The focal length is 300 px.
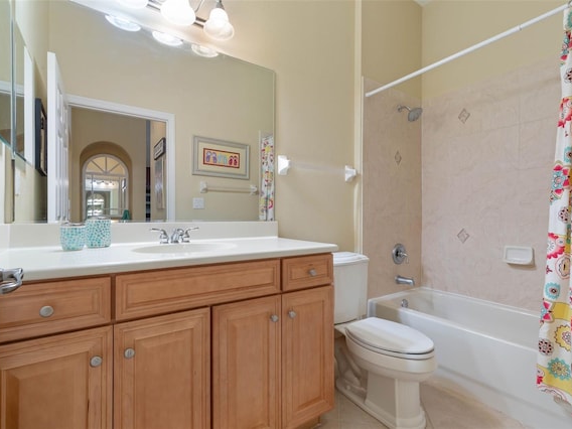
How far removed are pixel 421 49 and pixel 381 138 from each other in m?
1.03

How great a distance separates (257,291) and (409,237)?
1.74 metres

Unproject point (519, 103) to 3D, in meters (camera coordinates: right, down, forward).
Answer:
(1.58, -0.75, 2.06)

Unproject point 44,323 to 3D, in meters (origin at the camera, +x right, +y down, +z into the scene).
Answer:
(-0.62, 0.28, 0.76)

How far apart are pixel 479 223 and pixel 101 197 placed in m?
2.44

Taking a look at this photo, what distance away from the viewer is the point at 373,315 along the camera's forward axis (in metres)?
2.17

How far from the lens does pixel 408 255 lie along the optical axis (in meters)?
2.47

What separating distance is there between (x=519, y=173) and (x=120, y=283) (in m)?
2.42

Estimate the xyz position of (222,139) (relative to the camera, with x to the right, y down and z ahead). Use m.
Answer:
(-0.36, -0.42, 1.67)

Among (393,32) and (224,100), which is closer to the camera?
(224,100)

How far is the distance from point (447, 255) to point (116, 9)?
8.71ft

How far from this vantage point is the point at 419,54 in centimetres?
262

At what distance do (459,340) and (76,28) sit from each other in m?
2.47

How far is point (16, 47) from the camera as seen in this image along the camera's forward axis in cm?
103

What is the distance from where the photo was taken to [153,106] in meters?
1.46

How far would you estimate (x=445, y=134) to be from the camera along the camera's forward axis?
8.03 feet

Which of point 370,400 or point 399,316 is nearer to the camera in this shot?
point 370,400

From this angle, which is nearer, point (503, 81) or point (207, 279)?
point (207, 279)

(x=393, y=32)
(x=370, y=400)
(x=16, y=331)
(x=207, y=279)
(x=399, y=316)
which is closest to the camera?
(x=16, y=331)

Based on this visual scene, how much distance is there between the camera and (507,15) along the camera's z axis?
6.94ft

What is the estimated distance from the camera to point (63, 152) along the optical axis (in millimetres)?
1258

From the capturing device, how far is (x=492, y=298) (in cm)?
216

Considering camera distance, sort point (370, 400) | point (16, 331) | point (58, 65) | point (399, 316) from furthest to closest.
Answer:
point (399, 316)
point (370, 400)
point (58, 65)
point (16, 331)
